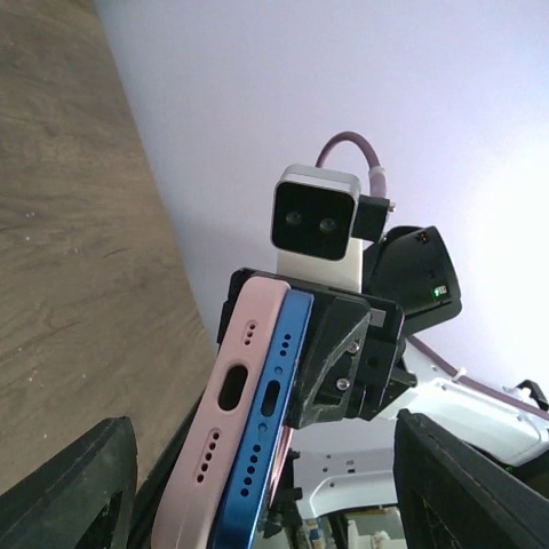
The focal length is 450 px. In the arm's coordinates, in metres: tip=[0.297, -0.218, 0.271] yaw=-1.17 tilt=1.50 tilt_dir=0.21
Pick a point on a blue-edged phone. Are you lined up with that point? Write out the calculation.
Blue-edged phone: pixel (243, 500)
Going straight down, the gripper lands at: (237, 447)
Error right in the picture ≈ 0.006 m
Error up in the picture ≈ -0.008 m
Picture right, in the arm's axes = (cos(yaw), sin(yaw)) = (cos(-1.17), sin(-1.17)) = (0.390, -0.921)
Picture up, in the arm's axes = (-sin(yaw), cos(yaw)) = (0.921, 0.390)
Move = error right × picture right + error up × picture up = 0.006 × (0.390, -0.921) + (-0.008) × (0.921, 0.390) = (-0.005, -0.009) m
Goal = tip + move = (0.297, -0.218) + (-0.005, -0.009) = (0.292, -0.227) m
Length of the move = √((-0.005)² + (-0.009)²) = 0.010 m
Lined up (within 0.02 m)? 0.010 < 0.02, so yes
